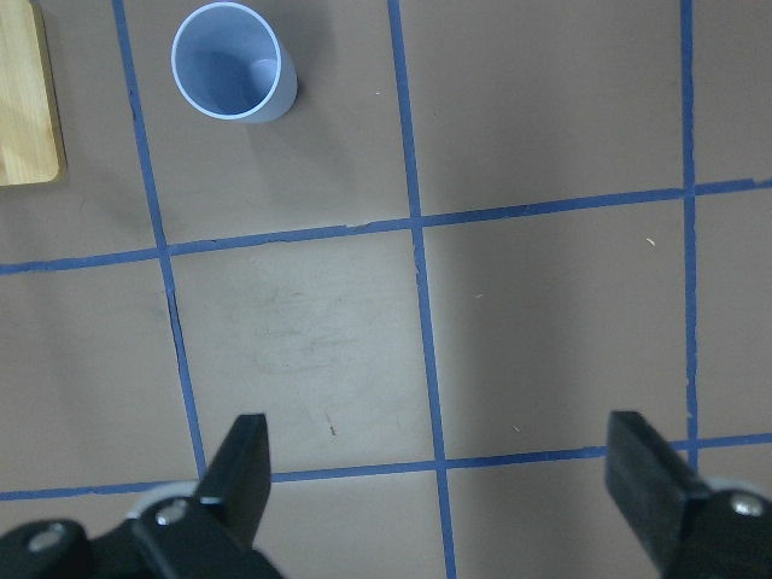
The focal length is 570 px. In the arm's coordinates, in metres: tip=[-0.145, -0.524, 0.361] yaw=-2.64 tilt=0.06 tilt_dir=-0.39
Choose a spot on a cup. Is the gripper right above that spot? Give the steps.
Cup: pixel (232, 65)
Going straight down, the gripper lands at: (433, 267)
Gap right in the picture ≈ -0.165 m
Gap up in the picture ≈ 0.175 m
Picture right, in the arm's axes = (cos(yaw), sin(yaw)) = (cos(-2.64), sin(-2.64)) = (-0.877, -0.481)
Picture up, in the arm's axes = (-sin(yaw), cos(yaw)) = (0.481, -0.877)
Move = gap right · picture right + gap up · picture up = -0.165 · (-0.877, -0.481) + 0.175 · (0.481, -0.877) = (0.229, -0.074) m
Goal = tip + move = (-0.145, -0.524) + (0.229, -0.074) = (0.084, -0.598) m
Distance to move = √(0.229² + (-0.074)²) = 0.241 m
Lined up (within 0.02 m)? 0.241 ≥ 0.02, so no
